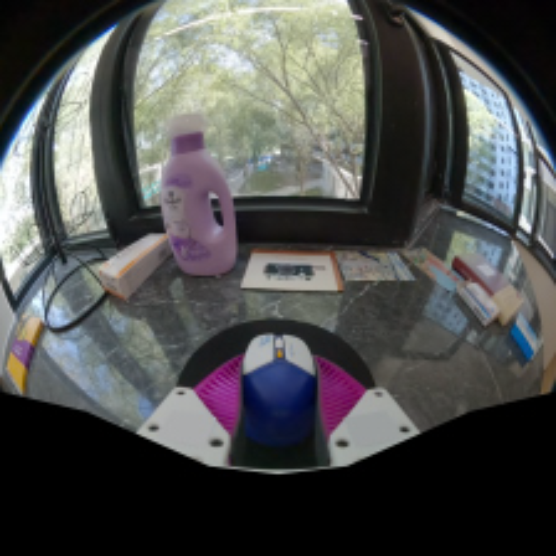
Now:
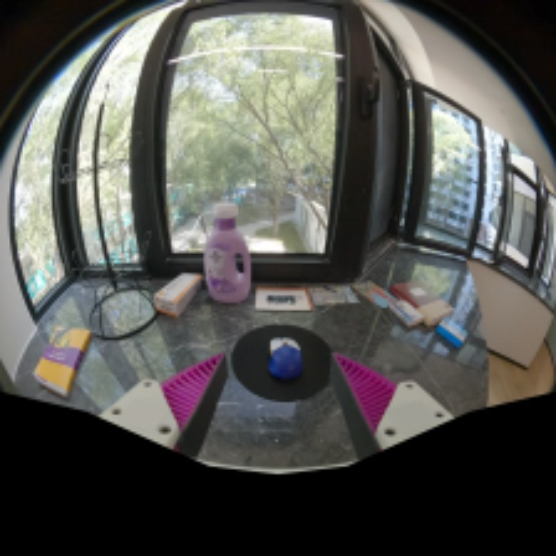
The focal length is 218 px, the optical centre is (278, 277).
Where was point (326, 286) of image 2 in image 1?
[363, 251]
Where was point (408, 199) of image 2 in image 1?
[452, 154]
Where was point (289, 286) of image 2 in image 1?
[304, 249]
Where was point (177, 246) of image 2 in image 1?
[147, 200]
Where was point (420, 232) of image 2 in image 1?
[466, 196]
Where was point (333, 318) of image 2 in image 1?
[378, 309]
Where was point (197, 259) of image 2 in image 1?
hidden
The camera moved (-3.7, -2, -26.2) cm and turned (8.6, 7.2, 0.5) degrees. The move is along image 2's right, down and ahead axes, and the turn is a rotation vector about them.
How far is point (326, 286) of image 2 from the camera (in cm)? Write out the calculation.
Match in image 1: (363, 251)
Lens distortion: too large to triangulate
Depth ≈ 71.2 cm
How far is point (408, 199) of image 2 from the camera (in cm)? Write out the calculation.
Match in image 1: (452, 154)
Lens distortion: too large to triangulate
Depth ≈ 110.3 cm
